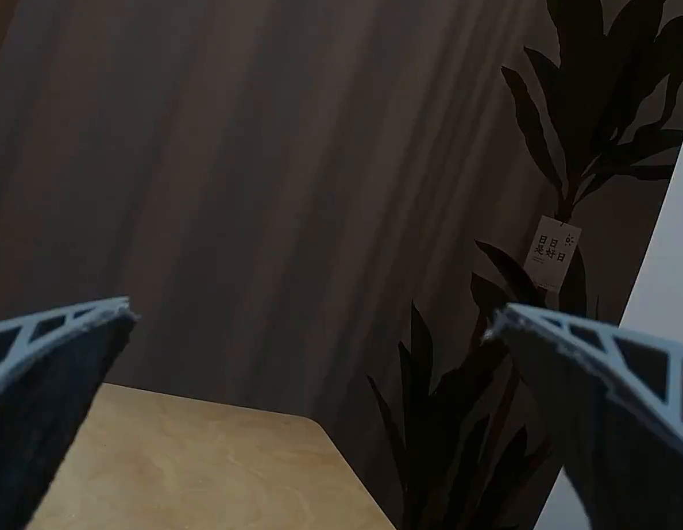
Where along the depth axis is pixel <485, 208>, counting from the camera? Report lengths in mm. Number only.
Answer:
1342
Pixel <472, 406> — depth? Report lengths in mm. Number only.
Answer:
1173
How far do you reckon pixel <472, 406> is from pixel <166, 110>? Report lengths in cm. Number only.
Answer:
83.8
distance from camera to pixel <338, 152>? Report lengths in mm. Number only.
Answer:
1162
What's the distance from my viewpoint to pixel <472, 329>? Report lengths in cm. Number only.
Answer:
137.1
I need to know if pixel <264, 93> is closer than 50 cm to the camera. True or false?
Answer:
false
